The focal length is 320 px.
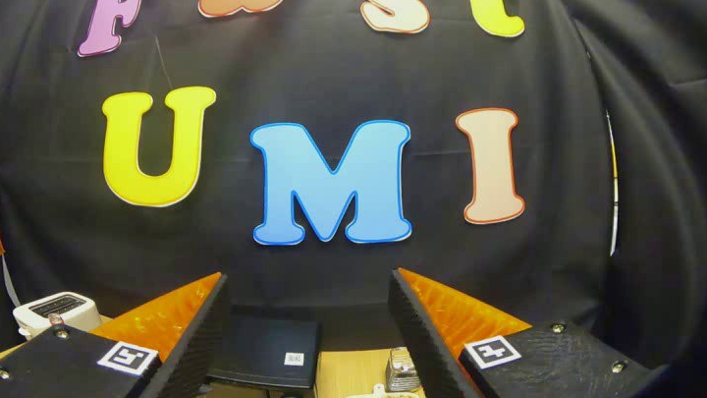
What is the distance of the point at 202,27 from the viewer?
0.586 metres

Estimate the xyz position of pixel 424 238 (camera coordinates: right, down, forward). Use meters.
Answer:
(0.159, 0.102, 0.681)

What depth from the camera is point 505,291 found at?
0.717 m

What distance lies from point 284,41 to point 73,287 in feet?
3.126

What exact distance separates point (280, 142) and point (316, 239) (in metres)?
0.244

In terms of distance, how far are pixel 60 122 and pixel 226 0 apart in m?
0.600

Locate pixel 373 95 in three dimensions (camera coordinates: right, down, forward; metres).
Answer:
(0.048, -0.249, 0.642)

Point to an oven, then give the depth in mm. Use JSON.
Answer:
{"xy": [260, 374], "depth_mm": 392}

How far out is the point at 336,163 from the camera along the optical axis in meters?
0.647

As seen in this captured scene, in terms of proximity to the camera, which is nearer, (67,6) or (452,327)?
(452,327)

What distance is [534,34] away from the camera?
0.649 m

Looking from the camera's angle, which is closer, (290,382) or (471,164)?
(290,382)

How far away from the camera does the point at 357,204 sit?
0.657 meters

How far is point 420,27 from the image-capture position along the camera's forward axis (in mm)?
638

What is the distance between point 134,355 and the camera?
0.210 feet

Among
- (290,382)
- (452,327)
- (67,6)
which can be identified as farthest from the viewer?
(67,6)

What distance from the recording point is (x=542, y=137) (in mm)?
675

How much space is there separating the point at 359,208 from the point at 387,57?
15.18 inches
